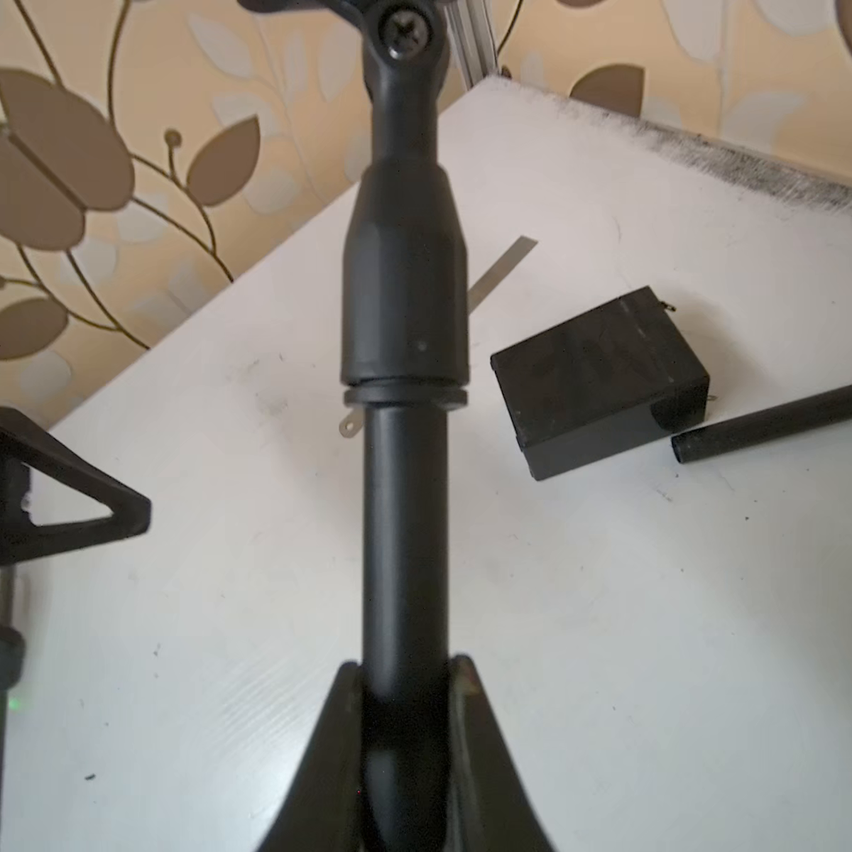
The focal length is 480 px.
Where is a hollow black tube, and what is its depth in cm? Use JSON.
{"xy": [405, 654], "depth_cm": 7.7}
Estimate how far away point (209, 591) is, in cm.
34.5
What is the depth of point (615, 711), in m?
0.223
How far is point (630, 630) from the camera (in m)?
0.236
